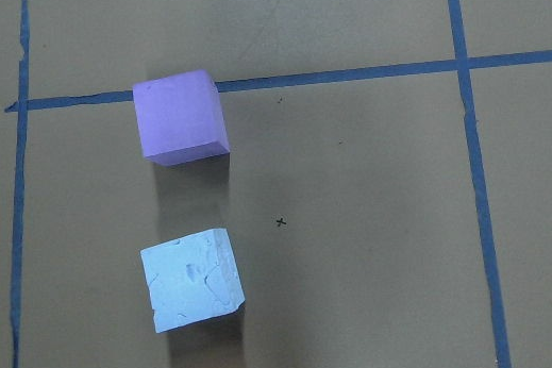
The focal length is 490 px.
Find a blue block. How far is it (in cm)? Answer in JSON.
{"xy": [193, 279], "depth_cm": 36.0}
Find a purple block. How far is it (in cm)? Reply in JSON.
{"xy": [180, 115], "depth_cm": 38.1}
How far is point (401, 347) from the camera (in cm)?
39.0
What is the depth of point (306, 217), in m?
0.42
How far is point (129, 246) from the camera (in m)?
0.43
